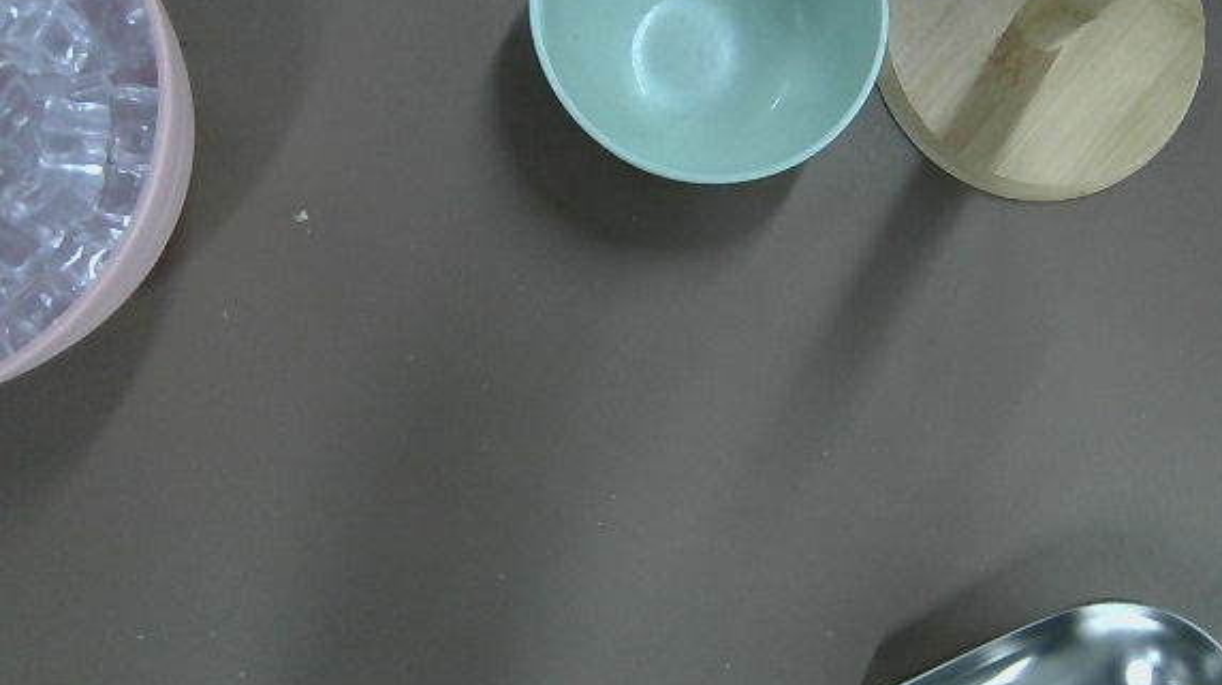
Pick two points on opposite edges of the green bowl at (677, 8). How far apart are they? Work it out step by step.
Physical span ~ 13.2 cm
Opposite edges: (530, 8), (885, 8)
Apparent span = 885 - 530 = 355 px
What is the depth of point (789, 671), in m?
0.40
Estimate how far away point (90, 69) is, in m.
0.33
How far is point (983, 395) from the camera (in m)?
0.42
